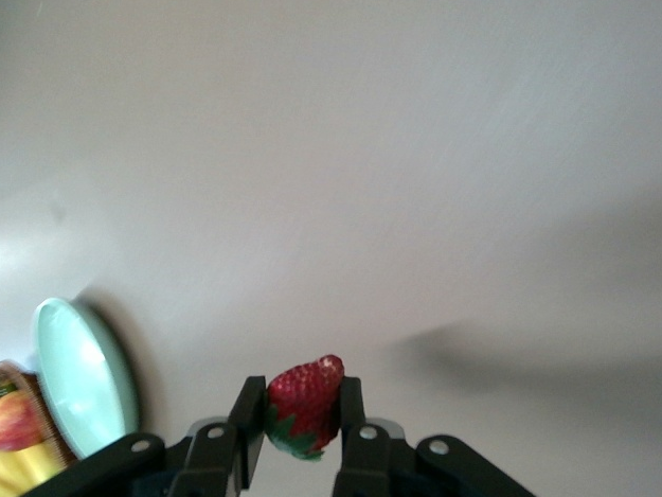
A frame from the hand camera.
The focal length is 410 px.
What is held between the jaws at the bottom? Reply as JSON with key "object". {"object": "strawberry"}
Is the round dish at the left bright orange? No, it's pale turquoise.
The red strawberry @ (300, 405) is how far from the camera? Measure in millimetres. 143 millimetres
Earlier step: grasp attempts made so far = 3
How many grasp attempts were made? 3 attempts
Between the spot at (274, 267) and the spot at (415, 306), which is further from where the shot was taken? the spot at (274, 267)
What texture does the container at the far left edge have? Woven, like wicker.
